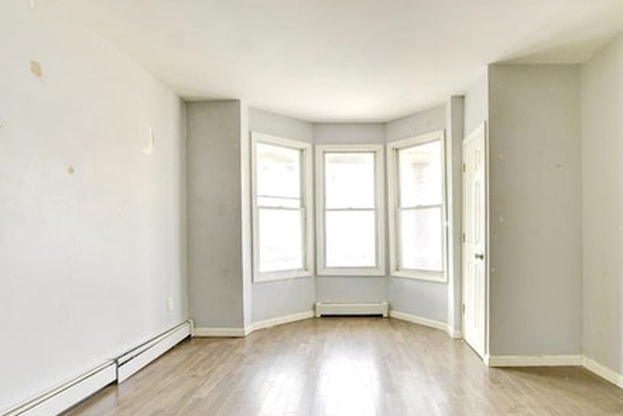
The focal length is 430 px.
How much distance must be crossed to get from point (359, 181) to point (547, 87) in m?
2.55

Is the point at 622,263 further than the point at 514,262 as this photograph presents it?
No

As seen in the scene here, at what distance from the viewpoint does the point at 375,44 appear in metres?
3.22

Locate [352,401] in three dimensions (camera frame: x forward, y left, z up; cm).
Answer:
(276, -27, -128)

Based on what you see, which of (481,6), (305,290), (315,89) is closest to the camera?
(481,6)

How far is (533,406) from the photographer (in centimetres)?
255

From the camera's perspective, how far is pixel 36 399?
8.27ft

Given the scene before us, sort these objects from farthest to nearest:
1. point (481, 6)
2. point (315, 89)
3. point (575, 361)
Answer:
point (315, 89) → point (575, 361) → point (481, 6)

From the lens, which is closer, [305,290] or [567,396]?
[567,396]

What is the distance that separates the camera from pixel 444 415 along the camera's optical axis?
2481 millimetres

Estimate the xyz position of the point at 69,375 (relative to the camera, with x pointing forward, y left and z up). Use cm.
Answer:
(285, 152, -107)

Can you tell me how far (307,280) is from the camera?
5467 millimetres

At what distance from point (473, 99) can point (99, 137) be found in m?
3.18

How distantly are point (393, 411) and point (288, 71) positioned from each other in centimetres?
283

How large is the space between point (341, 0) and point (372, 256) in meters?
3.40

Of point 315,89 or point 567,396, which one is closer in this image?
point 567,396

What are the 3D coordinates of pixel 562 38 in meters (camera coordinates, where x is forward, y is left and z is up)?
(3.02, -1.81, 1.21)

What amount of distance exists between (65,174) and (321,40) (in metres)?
1.92

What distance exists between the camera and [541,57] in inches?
132

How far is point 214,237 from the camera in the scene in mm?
4756

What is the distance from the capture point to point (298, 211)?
5466 millimetres

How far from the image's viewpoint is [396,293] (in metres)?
5.27

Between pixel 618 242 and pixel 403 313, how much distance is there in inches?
107
